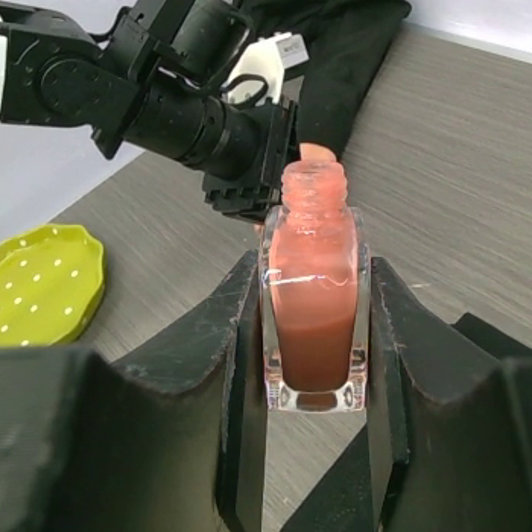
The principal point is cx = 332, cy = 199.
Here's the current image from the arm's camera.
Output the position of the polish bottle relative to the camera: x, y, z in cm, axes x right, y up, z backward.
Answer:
[-0.3, -1.2, -10.6]
